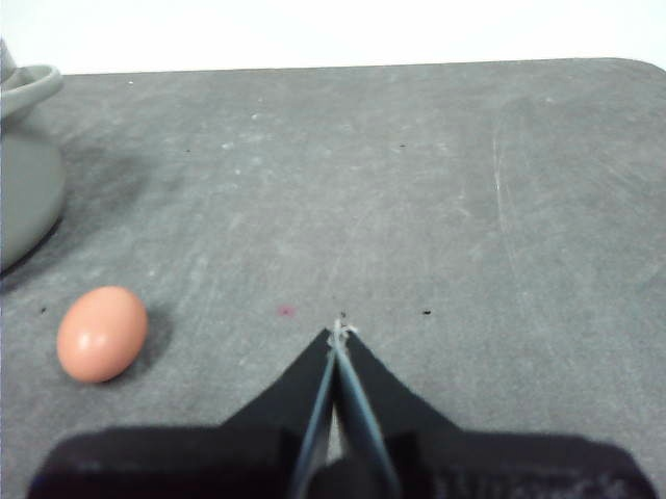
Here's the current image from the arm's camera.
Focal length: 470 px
Vertical misalignment, gripper frame, to the pot at (22, 177): how much and which way (m)? Answer: 0.002 up
My fingers vs the pot at (22, 177): how far apart, left to right (m)? Answer: 0.214 left
If the gripper moves 0.09 metres in the direction it points, is it still short of the pot at (22, 177), or not? Answer: yep
